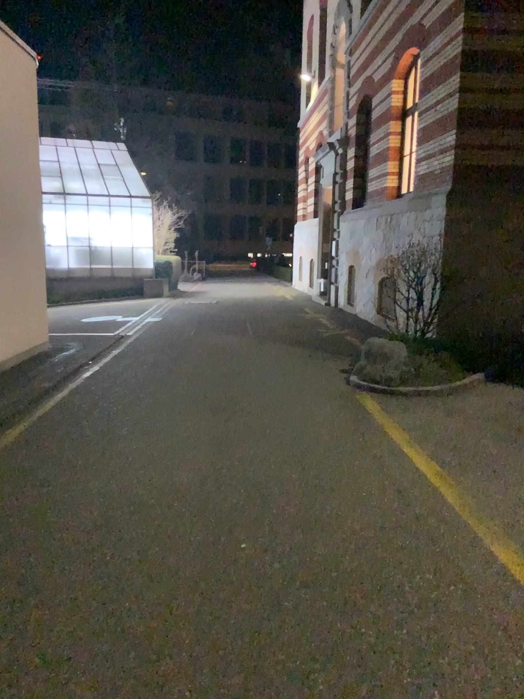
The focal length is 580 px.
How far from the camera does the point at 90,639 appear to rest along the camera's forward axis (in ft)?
7.52

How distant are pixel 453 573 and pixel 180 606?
49.8 inches

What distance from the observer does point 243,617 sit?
7.93ft

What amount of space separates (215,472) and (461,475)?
1649 millimetres

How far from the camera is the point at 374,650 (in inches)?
87.0

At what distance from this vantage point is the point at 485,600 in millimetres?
2496

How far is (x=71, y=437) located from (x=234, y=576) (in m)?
2.48

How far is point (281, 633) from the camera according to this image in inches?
90.9

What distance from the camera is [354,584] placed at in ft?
8.67

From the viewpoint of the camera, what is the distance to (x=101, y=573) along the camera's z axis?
277 centimetres

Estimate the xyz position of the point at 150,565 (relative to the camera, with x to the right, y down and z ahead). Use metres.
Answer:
(-0.54, 1.09, 2.83)

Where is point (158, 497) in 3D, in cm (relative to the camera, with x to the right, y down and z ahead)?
(-64, 96, 360)

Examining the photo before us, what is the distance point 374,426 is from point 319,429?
465 mm

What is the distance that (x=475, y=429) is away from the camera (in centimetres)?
477

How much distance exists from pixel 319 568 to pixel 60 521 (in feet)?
4.99

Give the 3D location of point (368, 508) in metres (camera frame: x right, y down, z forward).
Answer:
(0.63, 0.98, 3.41)

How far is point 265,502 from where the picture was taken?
3508 mm
